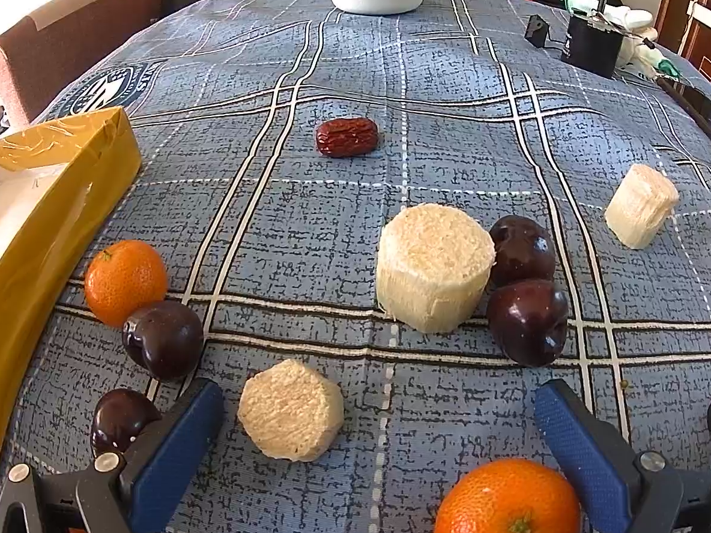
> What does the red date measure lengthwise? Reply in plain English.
close to 3.1 cm
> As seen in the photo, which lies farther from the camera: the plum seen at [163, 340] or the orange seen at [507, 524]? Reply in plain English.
I think the plum.
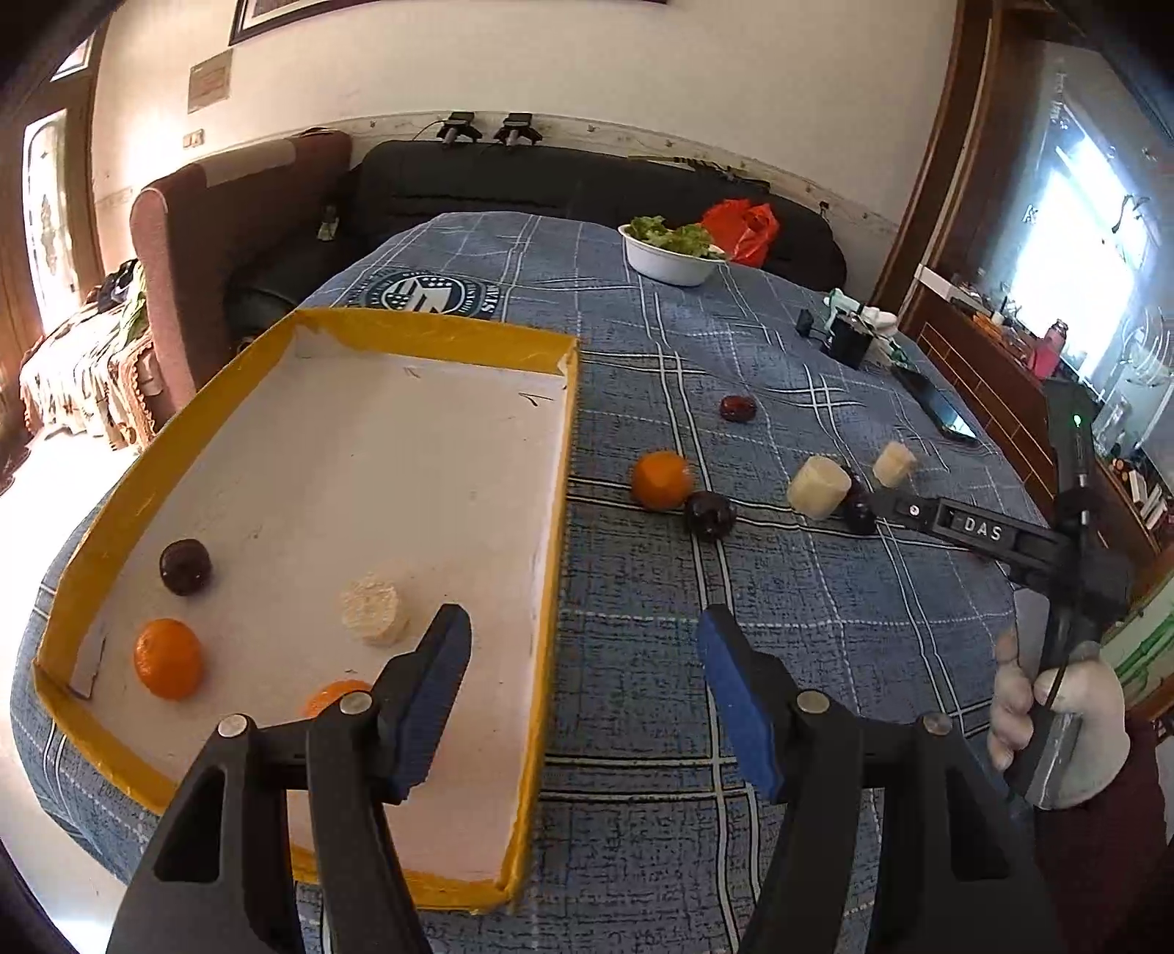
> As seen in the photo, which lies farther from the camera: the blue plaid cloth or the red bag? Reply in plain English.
I think the red bag.
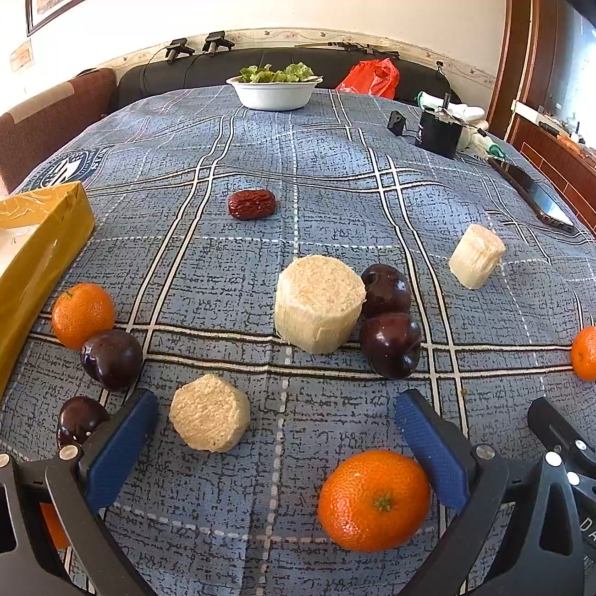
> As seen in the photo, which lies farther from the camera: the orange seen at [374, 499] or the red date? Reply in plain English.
I think the red date.
